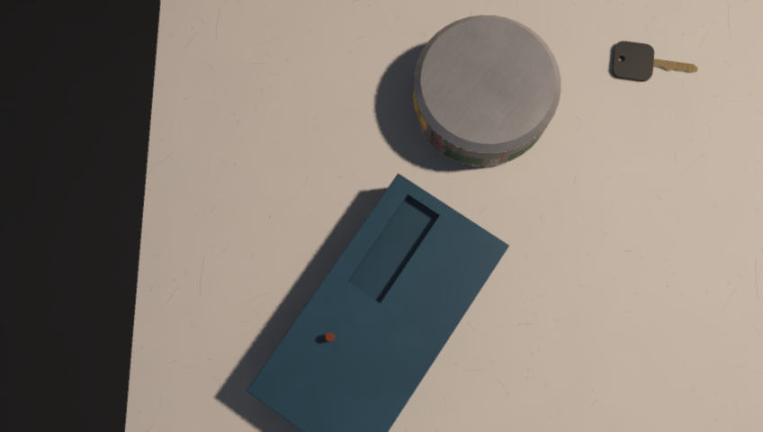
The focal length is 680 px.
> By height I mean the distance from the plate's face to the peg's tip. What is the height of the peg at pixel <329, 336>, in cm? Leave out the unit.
0.8
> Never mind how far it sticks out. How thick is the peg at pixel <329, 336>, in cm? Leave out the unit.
0.4
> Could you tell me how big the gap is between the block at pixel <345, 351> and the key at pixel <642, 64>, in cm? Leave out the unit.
13.4
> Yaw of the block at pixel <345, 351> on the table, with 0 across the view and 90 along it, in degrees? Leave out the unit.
56
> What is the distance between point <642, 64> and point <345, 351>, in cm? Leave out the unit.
25.3
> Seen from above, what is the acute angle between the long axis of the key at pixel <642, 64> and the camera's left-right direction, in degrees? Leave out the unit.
9
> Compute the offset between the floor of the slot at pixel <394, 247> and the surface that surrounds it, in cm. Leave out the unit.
0.6
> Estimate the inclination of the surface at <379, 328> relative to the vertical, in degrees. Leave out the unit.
90
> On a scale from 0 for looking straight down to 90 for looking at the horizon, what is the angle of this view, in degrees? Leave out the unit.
12
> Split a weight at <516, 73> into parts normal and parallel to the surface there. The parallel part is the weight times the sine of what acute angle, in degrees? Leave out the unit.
0
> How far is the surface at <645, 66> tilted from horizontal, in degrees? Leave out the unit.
0
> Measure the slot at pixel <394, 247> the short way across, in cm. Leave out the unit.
2.2
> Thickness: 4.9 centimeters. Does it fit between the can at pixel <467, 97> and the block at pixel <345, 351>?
no
